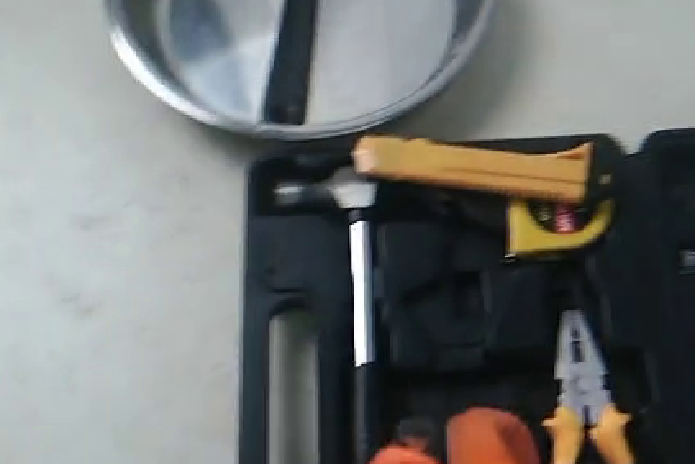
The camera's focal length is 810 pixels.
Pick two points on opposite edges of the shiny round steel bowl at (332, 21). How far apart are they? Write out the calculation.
True size ≈ 22.1 cm
Endpoints: (110, 21), (487, 21)
Size in pixels = 487 - 110 = 377 px
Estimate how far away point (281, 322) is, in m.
0.44
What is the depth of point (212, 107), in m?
0.48
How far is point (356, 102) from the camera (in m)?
0.49
